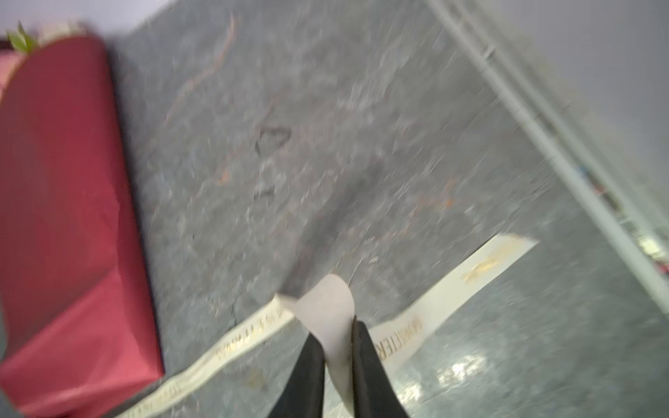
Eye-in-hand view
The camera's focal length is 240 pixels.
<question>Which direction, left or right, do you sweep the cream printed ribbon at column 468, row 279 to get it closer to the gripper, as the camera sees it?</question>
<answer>Left</answer>
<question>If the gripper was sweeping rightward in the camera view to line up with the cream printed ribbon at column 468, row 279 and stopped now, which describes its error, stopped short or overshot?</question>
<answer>Stopped short</answer>
